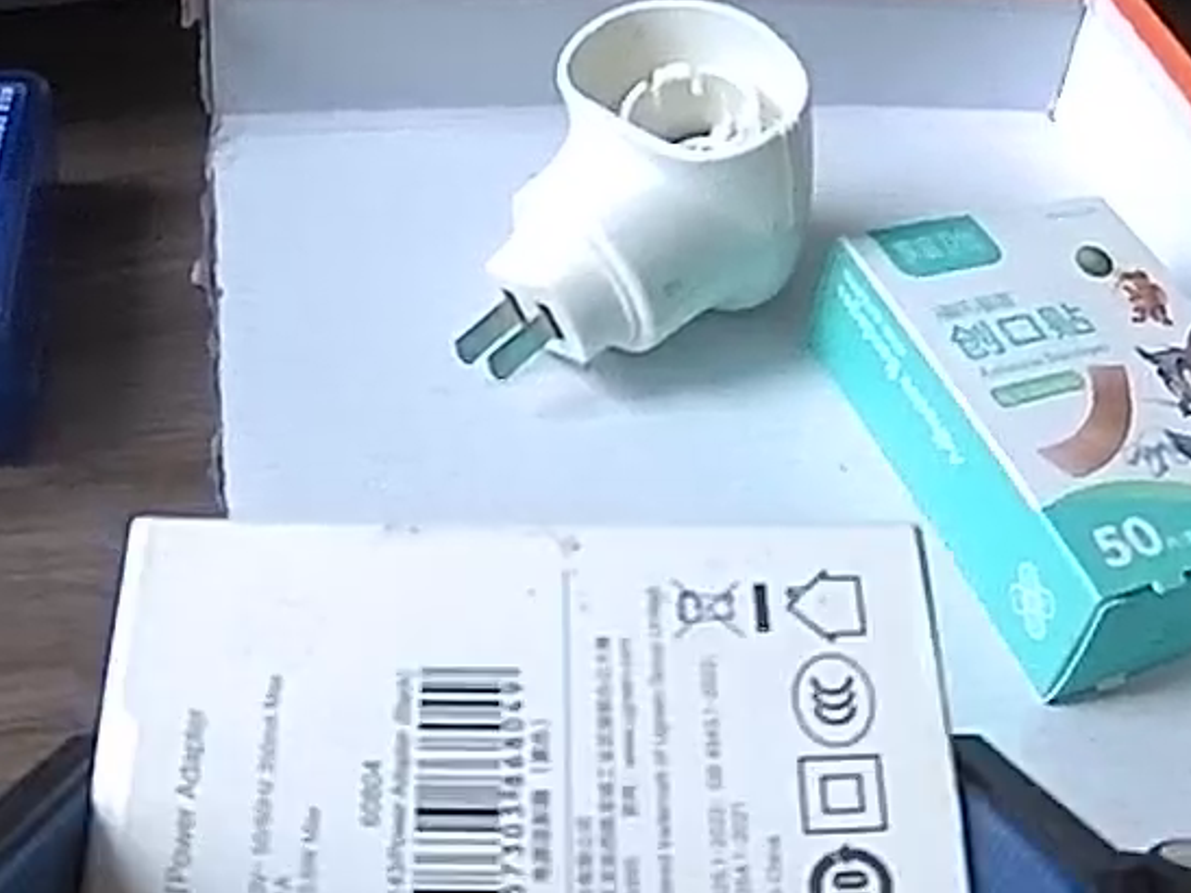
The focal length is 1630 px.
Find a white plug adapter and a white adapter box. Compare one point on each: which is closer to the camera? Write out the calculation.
White plug adapter: pixel (673, 197), depth: about 30.5 cm
White adapter box: pixel (493, 854), depth: about 12.8 cm
Comparison: 12.8 < 30.5
Closer: white adapter box
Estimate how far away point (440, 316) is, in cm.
34.4
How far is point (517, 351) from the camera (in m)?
0.32
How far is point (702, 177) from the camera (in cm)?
30.2
